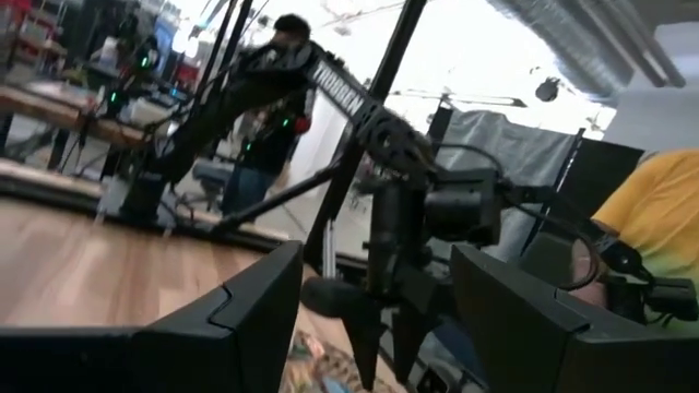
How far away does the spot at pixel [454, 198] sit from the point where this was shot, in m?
0.336 meters.
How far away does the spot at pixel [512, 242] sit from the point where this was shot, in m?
2.548 meters.
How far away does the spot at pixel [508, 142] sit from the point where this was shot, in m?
2.852 meters.
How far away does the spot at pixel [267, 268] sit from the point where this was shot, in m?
0.083 meters.
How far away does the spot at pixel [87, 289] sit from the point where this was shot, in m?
0.431 meters.
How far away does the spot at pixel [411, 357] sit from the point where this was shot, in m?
0.378 meters.
